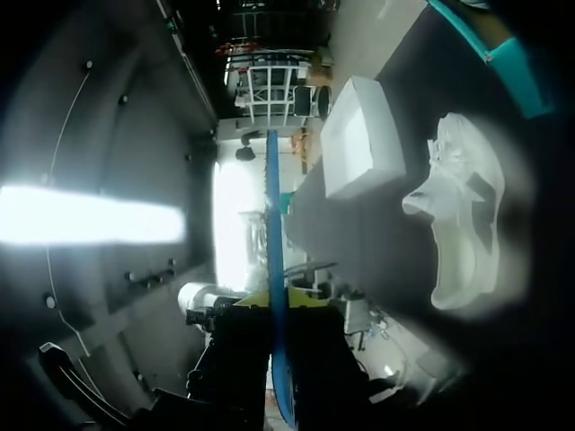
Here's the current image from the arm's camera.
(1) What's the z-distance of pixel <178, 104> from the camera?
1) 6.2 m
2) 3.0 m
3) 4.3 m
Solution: 2)
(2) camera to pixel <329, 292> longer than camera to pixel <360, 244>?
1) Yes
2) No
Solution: 1)
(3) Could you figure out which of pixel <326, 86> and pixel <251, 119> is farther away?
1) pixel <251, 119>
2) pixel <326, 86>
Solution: 1)
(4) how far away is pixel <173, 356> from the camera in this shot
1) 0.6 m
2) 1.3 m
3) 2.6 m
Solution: 3)
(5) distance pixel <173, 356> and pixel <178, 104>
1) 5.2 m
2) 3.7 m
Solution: 1)
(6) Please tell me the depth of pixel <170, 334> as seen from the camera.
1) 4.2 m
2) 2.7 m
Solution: 2)
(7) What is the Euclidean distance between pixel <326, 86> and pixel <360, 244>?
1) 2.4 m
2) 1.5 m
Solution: 2)
